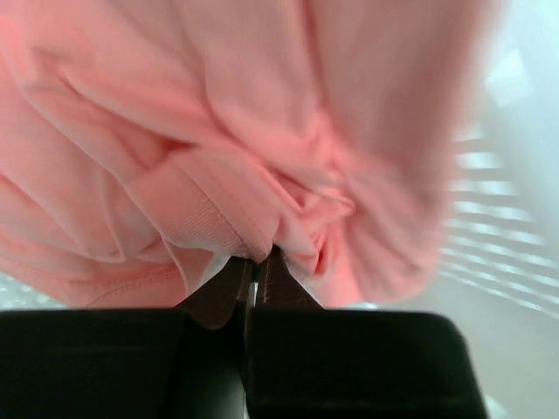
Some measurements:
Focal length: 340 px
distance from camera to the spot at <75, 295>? ~0.16 metres
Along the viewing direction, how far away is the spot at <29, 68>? ~0.12 metres
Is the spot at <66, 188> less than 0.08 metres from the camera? no
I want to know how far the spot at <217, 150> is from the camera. ~0.12 metres
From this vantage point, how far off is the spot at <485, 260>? ~0.13 metres
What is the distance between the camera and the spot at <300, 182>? ~0.12 metres
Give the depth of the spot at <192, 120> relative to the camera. ~0.12 metres
